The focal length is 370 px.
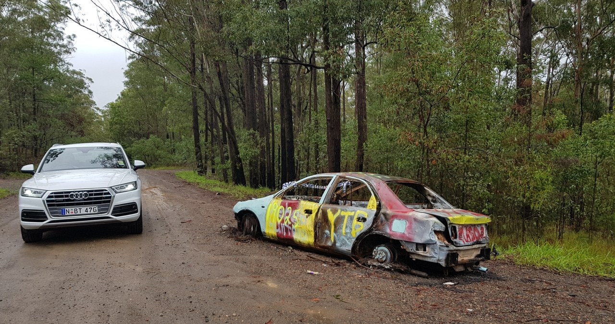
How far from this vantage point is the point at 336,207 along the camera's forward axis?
579 cm

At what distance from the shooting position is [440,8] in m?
20.5

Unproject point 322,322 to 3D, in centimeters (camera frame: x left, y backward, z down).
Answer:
(-14, -347, 151)

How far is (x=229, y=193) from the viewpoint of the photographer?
16.5 meters

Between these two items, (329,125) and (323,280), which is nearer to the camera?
(323,280)

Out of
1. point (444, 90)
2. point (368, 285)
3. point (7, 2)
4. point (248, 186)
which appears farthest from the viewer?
point (7, 2)

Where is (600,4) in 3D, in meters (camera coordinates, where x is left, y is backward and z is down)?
(-17.19, -21.75, -9.27)

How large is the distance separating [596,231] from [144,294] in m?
9.85

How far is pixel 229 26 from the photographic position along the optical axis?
51.4 feet

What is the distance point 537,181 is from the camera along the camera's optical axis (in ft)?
23.5

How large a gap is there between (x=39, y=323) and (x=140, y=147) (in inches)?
2056

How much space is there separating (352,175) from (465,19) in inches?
552

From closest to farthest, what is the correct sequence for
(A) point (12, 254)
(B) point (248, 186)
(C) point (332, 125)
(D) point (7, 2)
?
(A) point (12, 254) < (C) point (332, 125) < (B) point (248, 186) < (D) point (7, 2)

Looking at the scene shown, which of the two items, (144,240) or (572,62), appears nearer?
(144,240)

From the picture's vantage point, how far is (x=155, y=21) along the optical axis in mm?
20875

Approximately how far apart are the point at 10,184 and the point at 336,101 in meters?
18.8

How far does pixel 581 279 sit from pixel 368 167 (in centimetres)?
942

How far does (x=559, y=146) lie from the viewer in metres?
8.62

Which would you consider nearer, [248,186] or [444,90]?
[444,90]

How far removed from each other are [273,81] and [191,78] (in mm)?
10059

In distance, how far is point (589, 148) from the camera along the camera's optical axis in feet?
27.7

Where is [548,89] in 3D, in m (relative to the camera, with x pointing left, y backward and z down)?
(-16.96, -26.03, -5.11)

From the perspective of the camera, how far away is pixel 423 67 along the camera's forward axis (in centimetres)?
758
